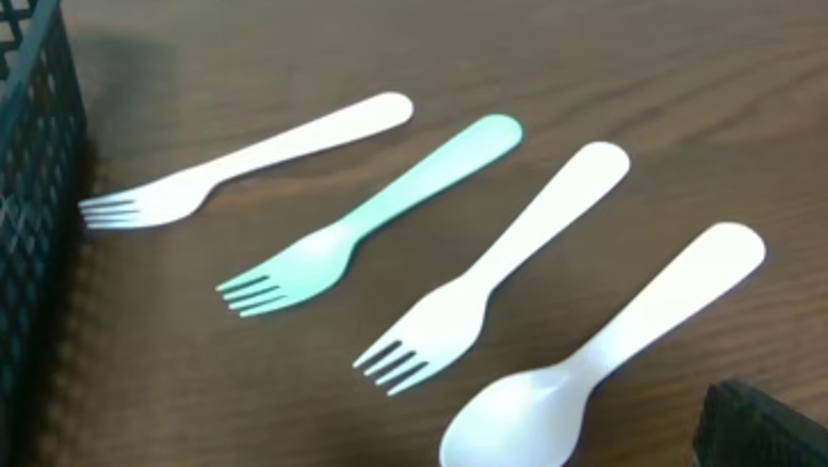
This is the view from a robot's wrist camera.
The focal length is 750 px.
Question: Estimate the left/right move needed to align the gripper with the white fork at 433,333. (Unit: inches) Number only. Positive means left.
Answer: -1.3

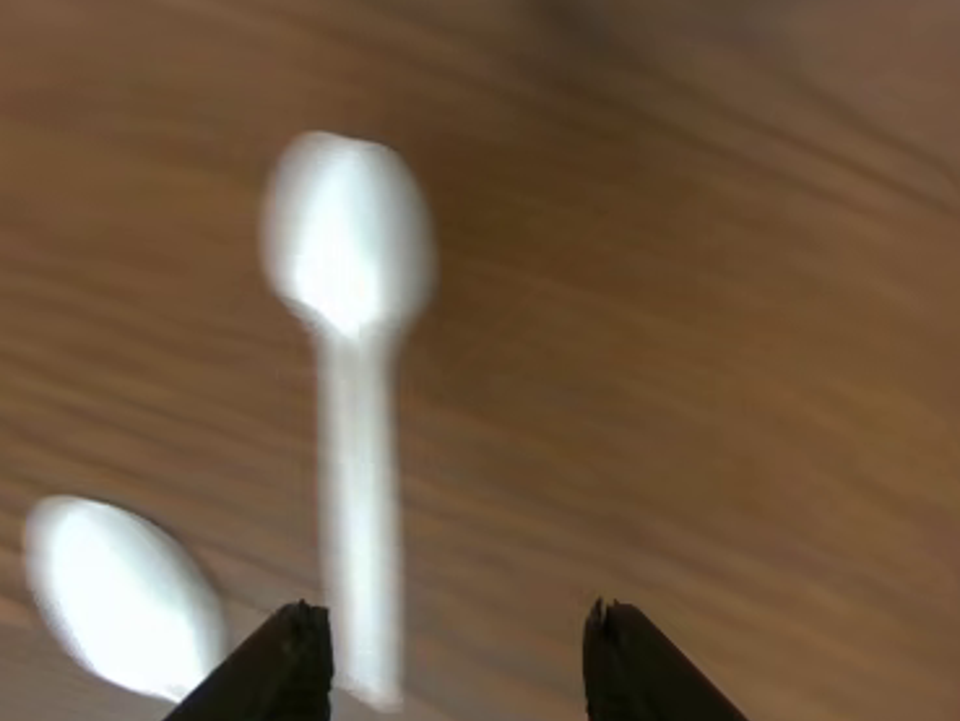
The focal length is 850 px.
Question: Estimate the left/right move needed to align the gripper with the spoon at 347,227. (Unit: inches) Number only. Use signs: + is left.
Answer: 1.2

